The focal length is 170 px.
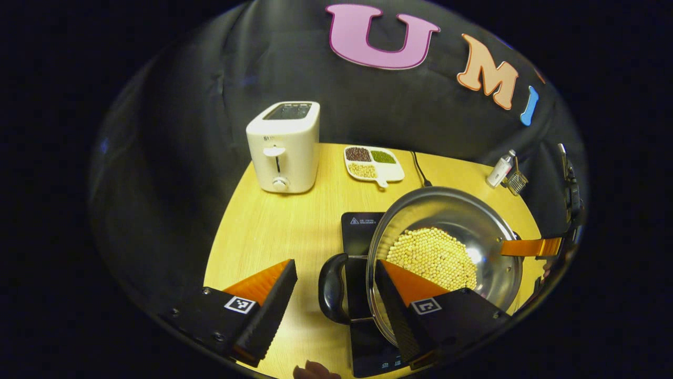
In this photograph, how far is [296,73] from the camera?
331mm

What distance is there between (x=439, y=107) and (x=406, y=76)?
0.536ft

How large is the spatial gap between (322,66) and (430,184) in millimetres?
456

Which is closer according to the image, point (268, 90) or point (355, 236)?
point (355, 236)

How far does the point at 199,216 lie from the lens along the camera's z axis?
1.278 feet

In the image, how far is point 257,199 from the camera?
0.319 metres

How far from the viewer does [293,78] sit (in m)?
0.343

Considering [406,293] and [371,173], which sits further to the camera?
[371,173]

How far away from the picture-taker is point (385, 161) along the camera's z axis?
457mm

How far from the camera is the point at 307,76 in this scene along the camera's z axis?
0.343 meters

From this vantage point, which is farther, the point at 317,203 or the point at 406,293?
the point at 317,203

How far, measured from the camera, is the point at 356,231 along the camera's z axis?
0.248 meters

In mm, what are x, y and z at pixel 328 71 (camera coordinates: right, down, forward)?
(-23, -358, 334)

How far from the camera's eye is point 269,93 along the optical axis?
1.217ft

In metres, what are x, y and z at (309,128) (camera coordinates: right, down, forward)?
(-0.045, -0.113, 0.246)

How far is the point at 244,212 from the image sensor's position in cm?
28.9

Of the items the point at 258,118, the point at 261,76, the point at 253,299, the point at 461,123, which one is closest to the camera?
the point at 253,299

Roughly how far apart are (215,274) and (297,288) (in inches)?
5.62

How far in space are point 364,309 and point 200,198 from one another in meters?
0.539

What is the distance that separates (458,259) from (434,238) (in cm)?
6.0

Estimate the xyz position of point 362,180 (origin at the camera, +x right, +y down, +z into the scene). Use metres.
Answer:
(0.059, -0.032, 0.402)

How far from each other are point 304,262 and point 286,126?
24.4 cm

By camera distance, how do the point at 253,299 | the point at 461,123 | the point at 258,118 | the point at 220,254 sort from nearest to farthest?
1. the point at 253,299
2. the point at 220,254
3. the point at 258,118
4. the point at 461,123
